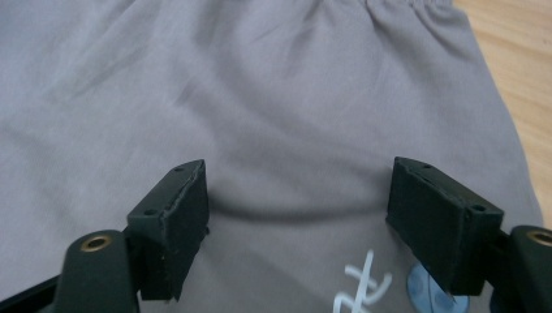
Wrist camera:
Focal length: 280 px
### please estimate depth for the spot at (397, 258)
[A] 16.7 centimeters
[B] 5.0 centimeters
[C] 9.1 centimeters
[C] 9.1 centimeters

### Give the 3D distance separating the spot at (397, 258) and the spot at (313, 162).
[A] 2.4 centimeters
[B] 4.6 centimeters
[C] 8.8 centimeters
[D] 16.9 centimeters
[B] 4.6 centimeters

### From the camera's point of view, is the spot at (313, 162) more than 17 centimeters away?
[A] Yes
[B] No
[B] No

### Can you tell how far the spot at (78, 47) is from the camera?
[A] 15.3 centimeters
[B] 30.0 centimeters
[A] 15.3 centimeters

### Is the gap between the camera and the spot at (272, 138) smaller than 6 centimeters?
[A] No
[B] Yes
[A] No

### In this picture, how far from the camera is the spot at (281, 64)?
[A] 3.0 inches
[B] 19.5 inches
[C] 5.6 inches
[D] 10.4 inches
[C] 5.6 inches

